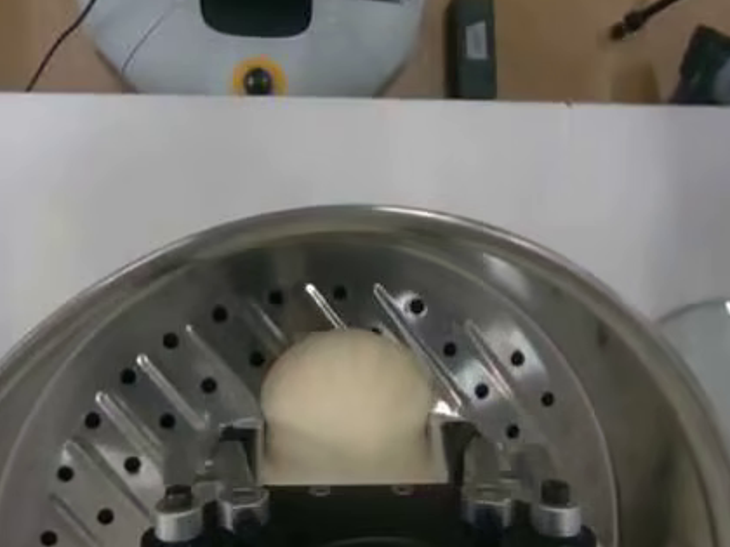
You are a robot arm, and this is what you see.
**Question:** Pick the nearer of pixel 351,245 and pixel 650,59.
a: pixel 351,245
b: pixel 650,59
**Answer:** a: pixel 351,245

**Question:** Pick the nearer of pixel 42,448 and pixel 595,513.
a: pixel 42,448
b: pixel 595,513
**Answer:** a: pixel 42,448

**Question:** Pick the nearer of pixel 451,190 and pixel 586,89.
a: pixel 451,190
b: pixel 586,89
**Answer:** a: pixel 451,190

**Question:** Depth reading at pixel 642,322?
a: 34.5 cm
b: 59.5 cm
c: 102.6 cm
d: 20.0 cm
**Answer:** d: 20.0 cm

